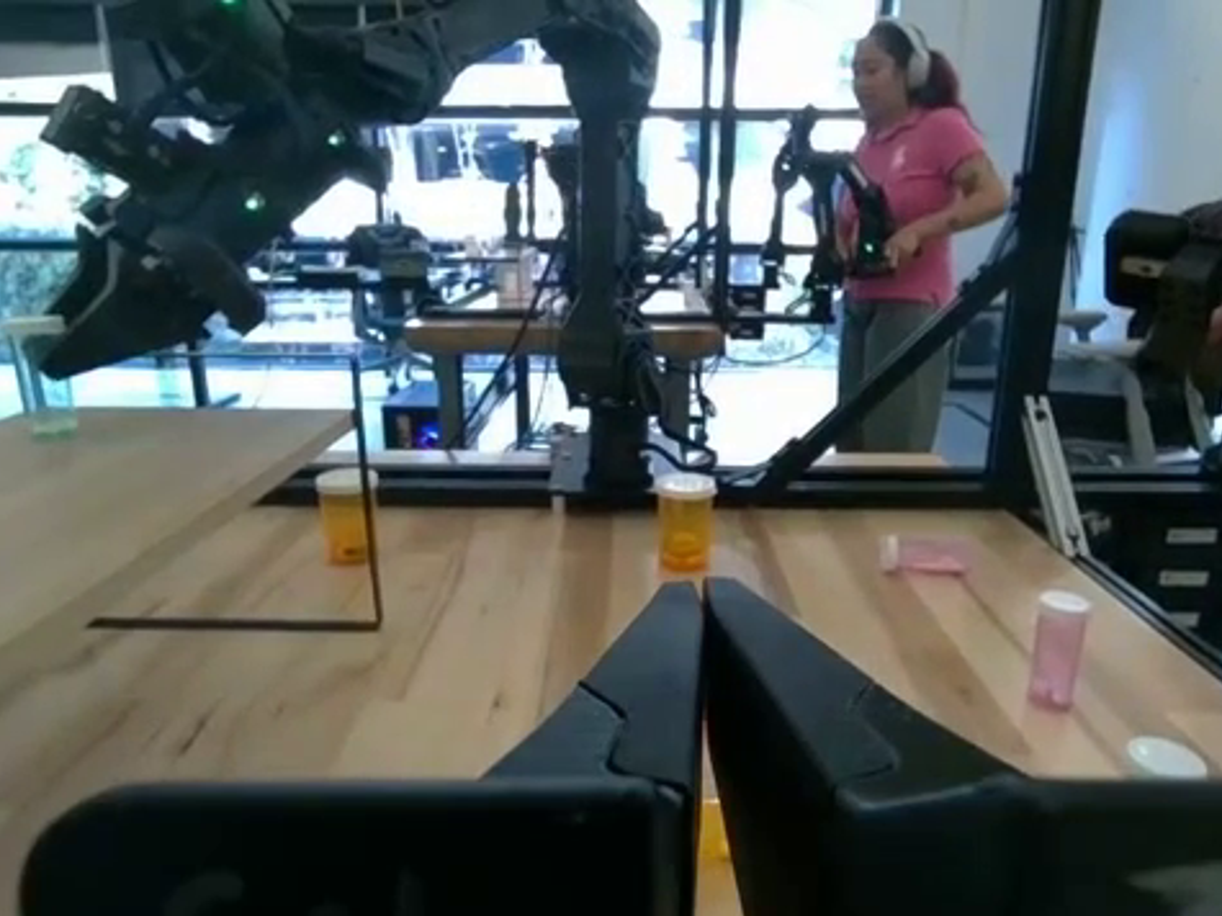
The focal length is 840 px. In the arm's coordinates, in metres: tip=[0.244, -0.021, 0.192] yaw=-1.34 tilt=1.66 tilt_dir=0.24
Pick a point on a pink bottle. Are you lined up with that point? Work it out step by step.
Pink bottle: pixel (1061, 608)
Where the gripper would land if it went straight down: below the image
Error right in the image ≈ 0.227 m
Error up in the image ≈ 0.312 m
Image right, in the arm's axes = (cos(yaw), sin(yaw)) = (cos(-1.34), sin(-1.34)) = (0.229, -0.973)
Image up, in the arm's axes = (-sin(yaw), cos(yaw)) = (0.973, 0.229)
Move = error right * image right + error up * image up = 0.227 * (0.229, -0.973) + 0.312 * (0.973, 0.229) = (0.356, -0.149) m
Target = tip + move = (0.244, -0.021) + (0.356, -0.149) = (0.600, -0.170) m
Length of the move = sqrt(0.356^2 + (-0.149)^2) = 0.386 m
Lined up (within 0.02 m)? 0.386 >= 0.02, so no
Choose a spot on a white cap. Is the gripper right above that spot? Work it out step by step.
White cap: pixel (1164, 757)
Where the gripper would land if it went straight down: below the image
Error right in the image ≈ 0.204 m
Error up in the image ≈ 0.183 m
Image right, in the arm's axes = (cos(yaw), sin(yaw)) = (cos(-1.34), sin(-1.34)) = (0.229, -0.973)
Image up, in the arm's axes = (-sin(yaw), cos(yaw)) = (0.973, 0.229)
Move = error right * image right + error up * image up = 0.204 * (0.229, -0.973) + 0.183 * (0.973, 0.229) = (0.225, -0.157) m
Target = tip + move = (0.244, -0.021) + (0.225, -0.157) = (0.469, -0.178) m
Length of the move = sqrt(0.225^2 + (-0.157)^2) = 0.274 m
Lined up (within 0.02 m)? 0.274 >= 0.02, so no
